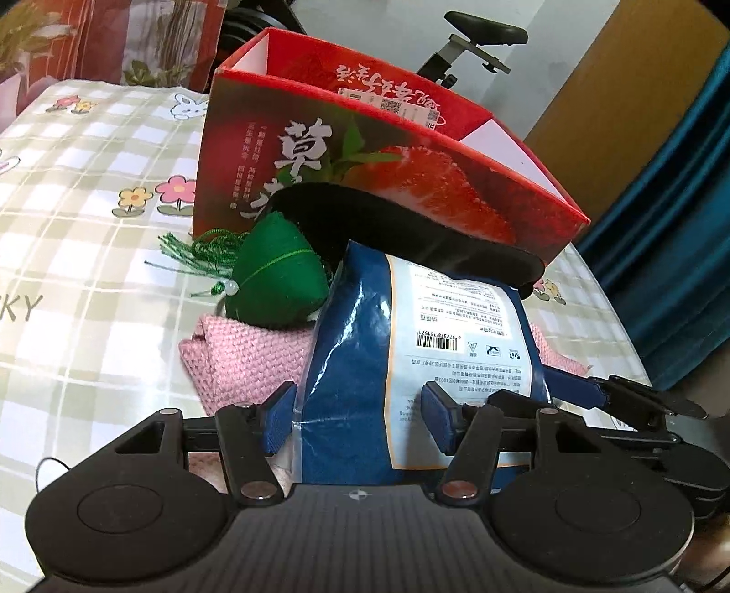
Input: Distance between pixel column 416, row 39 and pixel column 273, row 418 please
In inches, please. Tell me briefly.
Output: Between pixel column 416, row 39 and pixel column 273, row 418, the distance is 52.6 in.
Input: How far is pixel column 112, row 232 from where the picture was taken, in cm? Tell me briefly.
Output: From where the picture was taken, pixel column 112, row 232 is about 19.8 cm away.
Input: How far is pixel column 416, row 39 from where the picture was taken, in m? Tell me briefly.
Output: In this image, the depth of pixel column 416, row 39 is roughly 0.939 m.
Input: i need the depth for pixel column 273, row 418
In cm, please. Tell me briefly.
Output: From where the picture was taken, pixel column 273, row 418 is about 10.7 cm away.
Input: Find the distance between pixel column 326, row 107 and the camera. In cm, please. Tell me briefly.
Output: The depth of pixel column 326, row 107 is 16.1 cm.
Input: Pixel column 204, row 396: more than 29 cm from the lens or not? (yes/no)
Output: no
